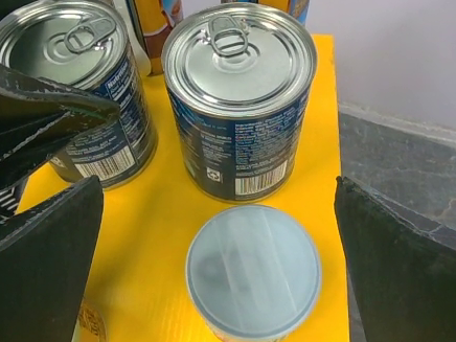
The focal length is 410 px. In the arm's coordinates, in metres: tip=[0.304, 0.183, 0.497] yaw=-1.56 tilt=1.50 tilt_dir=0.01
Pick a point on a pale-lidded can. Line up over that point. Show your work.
Pale-lidded can: pixel (238, 59)
Where the gripper would land: (223, 256)
Error right in the picture ≈ 0.011 m
Error up in the picture ≈ 0.099 m
Picture right, in the arm's axes = (cos(yaw), sin(yaw)) = (cos(-1.56), sin(-1.56)) = (0.011, -1.000)
Picture up, in the arm's axes = (-sin(yaw), cos(yaw)) = (1.000, 0.011)
Move = error right × picture right + error up × picture up = 0.011 × (0.011, -1.000) + 0.099 × (1.000, 0.011) = (0.099, -0.010) m
Target = tip + move = (0.304, 0.183) + (0.099, -0.010) = (0.403, 0.173) m
Length of the move = √(0.099² + (-0.010)²) = 0.100 m
Already lined up (within 0.02 m)? 0.100 ≥ 0.02, so no
